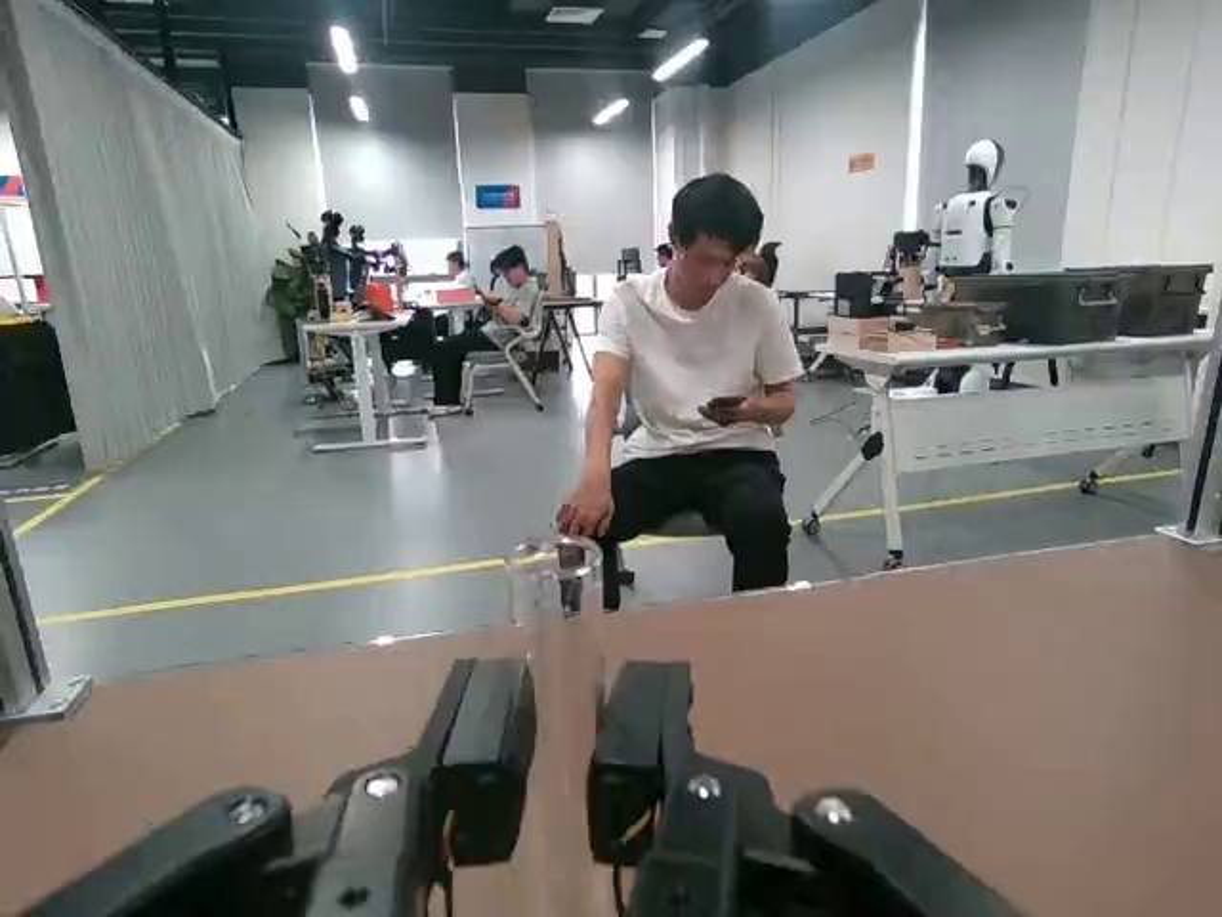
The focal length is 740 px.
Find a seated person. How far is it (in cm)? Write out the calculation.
Position in the image: (692, 381)
Edge pixels: (590, 374), (796, 387)
Span in pixels = sqrt((796 - 590)**2 + (387 - 374)**2) = 206 px
Real span ~ 47.9 cm
Depth = focal length * real span / span in pixels = 740 * 47.9 / 206 = 172.1 cm
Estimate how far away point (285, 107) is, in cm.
611.9
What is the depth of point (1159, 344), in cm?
247.2
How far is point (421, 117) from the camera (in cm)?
627.5
